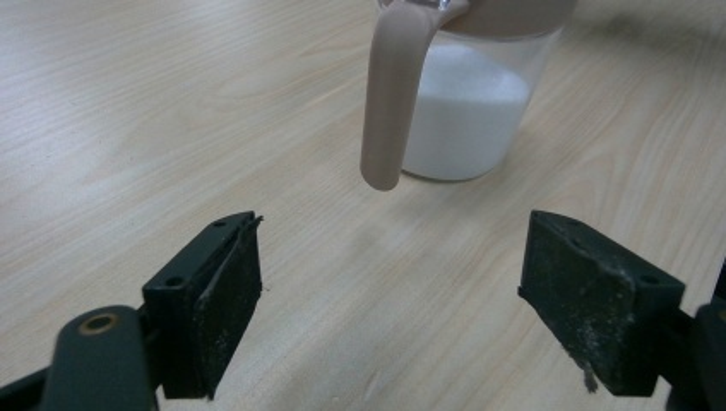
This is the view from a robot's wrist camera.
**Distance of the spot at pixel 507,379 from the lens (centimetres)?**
about 12.7 cm

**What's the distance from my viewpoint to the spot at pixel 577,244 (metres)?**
about 0.076 m

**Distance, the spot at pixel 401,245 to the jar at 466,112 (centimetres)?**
about 6.3 cm

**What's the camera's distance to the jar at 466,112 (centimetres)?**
about 15.6 cm

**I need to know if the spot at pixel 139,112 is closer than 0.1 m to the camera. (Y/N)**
N

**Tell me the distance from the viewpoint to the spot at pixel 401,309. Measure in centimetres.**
about 14.2 cm

